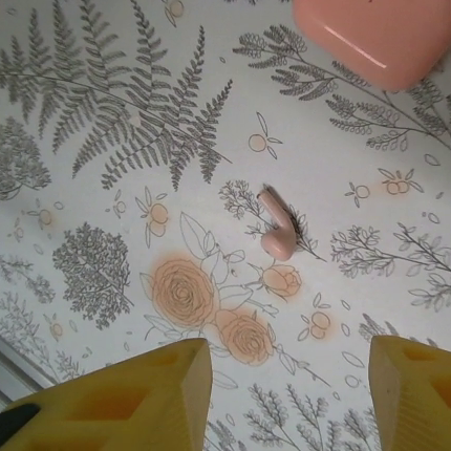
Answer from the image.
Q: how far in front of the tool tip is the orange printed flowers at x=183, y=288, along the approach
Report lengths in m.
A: 0.106 metres.
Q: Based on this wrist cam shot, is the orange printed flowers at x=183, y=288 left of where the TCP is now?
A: Yes.
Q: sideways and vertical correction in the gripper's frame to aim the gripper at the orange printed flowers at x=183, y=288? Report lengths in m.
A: 0.054 metres left, then 0.062 metres down.
